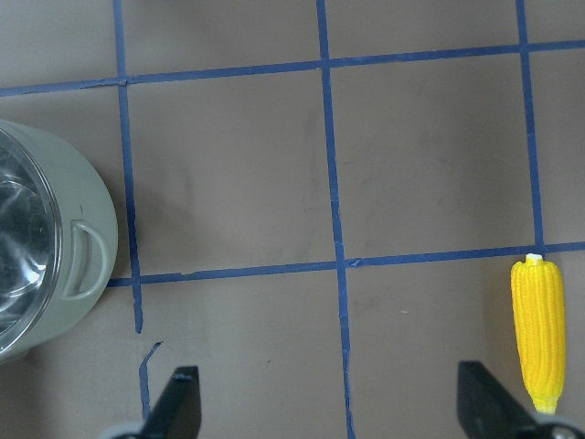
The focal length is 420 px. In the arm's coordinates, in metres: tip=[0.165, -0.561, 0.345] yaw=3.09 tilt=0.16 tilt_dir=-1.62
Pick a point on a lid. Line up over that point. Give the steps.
Lid: pixel (29, 214)
Going straight down, the gripper lands at: (308, 284)
Error right in the image ≈ -0.291 m
Error up in the image ≈ 0.086 m
Image right, in the arm's axes = (cos(yaw), sin(yaw)) = (cos(3.09), sin(3.09)) = (-0.999, 0.052)
Image up, in the arm's axes = (-sin(yaw), cos(yaw)) = (-0.052, -0.999)
Move = error right × image right + error up × image up = -0.291 × (-0.999, 0.052) + 0.086 × (-0.052, -0.999) = (0.286, -0.101) m
Target = tip + move = (0.165, -0.561) + (0.286, -0.101) = (0.451, -0.662) m
Distance to move = √(0.286² + (-0.101)²) = 0.303 m
Lined up before moving (within 0.02 m)? 0.303 ≥ 0.02, so no
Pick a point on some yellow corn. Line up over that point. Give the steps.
Yellow corn: pixel (537, 279)
Going straight down, the gripper lands at: (308, 284)
Error right in the image ≈ 0.249 m
Error up in the image ≈ 0.005 m
Image right, in the arm's axes = (cos(yaw), sin(yaw)) = (cos(3.09), sin(3.09)) = (-0.999, 0.052)
Image up, in the arm's axes = (-sin(yaw), cos(yaw)) = (-0.052, -0.999)
Move = error right × image right + error up × image up = 0.249 × (-0.999, 0.052) + 0.005 × (-0.052, -0.999) = (-0.249, 0.008) m
Target = tip + move = (0.165, -0.561) + (-0.249, 0.008) = (-0.084, -0.553) m
Distance to move = √((-0.249)² + 0.008²) = 0.249 m
Lined up before moving (within 0.02 m)? 0.249 ≥ 0.02, so no
